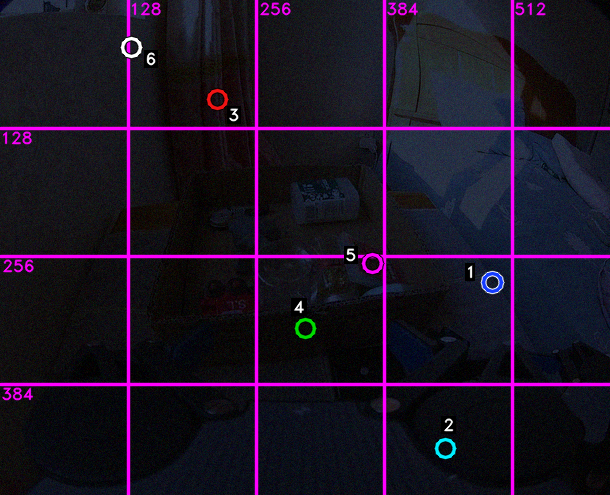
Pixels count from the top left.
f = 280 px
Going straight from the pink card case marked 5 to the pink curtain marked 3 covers 690 millimeters.
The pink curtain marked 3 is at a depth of 695 millimeters.
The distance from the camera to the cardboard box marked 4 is 217 millimeters.
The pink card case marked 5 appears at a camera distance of 274 millimeters.
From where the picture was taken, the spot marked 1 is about 335 millimeters away.
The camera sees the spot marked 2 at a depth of 42 millimeters.
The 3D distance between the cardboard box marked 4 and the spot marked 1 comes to 291 millimeters.
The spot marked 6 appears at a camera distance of 388 millimeters.
